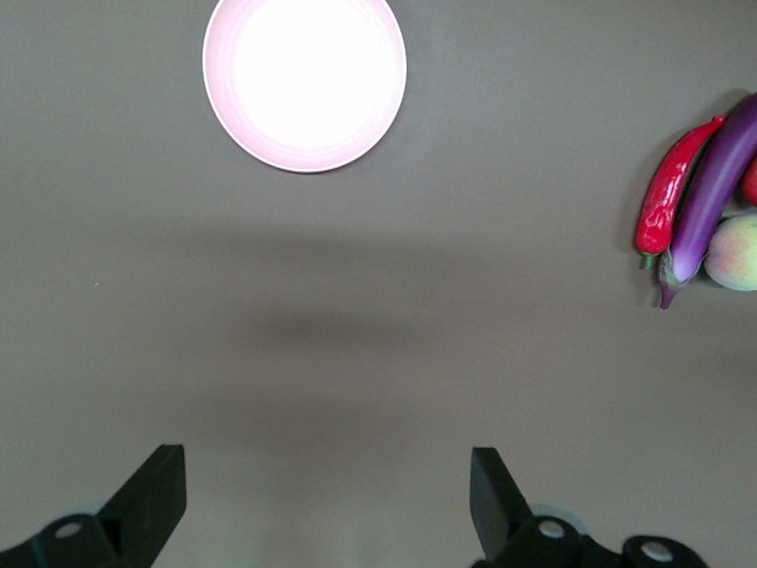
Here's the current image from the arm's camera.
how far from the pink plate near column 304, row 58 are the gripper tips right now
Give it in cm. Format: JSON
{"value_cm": 42.5}
